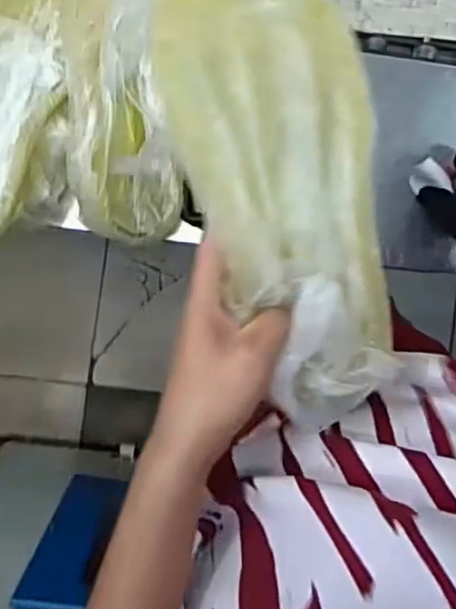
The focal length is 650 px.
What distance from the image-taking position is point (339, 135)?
394 mm

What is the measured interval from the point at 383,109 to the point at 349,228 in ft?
1.087

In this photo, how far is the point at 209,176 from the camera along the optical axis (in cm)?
38.8

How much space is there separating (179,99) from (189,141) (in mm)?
26

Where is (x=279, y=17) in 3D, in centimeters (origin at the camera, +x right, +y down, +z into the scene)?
(3.0, -16.7, 35.5)

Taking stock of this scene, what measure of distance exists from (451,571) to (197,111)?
26.2 centimetres

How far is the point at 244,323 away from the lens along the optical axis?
40.2 centimetres

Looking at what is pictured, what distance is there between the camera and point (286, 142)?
1.302 ft

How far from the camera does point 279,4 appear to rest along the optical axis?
1.152 ft

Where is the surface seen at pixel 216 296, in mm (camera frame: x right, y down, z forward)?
(-6, -7, 404)

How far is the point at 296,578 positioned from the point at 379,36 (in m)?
0.549

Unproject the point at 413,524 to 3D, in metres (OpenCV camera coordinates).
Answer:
(0.089, 0.100, 0.325)

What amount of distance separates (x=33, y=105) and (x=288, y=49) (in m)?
0.324

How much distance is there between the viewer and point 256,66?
368 millimetres

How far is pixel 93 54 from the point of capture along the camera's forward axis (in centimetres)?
55.5

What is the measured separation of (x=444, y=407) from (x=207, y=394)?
184 mm

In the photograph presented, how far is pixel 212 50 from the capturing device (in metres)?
0.357

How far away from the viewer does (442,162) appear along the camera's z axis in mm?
671
